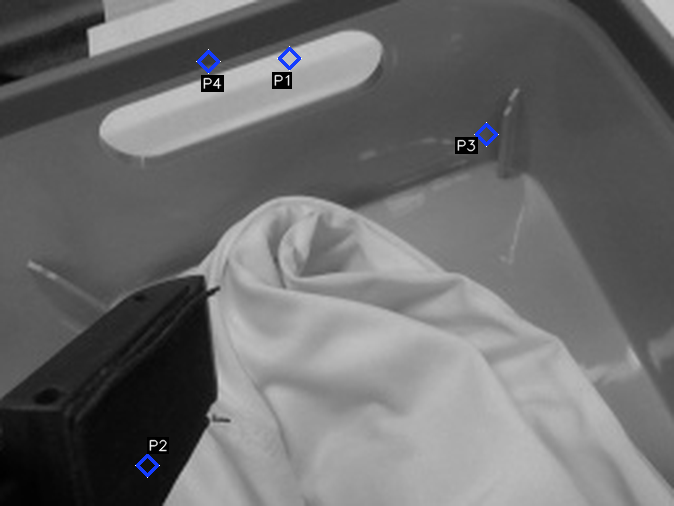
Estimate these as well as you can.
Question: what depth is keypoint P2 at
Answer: It's about 7.4 centimeters away.

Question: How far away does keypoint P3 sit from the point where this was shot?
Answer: The camera is 20.0 centimeters from keypoint P3.

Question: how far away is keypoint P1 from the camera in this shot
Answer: The depth is 26.5 centimeters.

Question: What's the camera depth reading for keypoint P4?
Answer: 15.6 centimeters or so.

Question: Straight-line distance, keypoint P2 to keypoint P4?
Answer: They're about 11.3 centimeters apart.

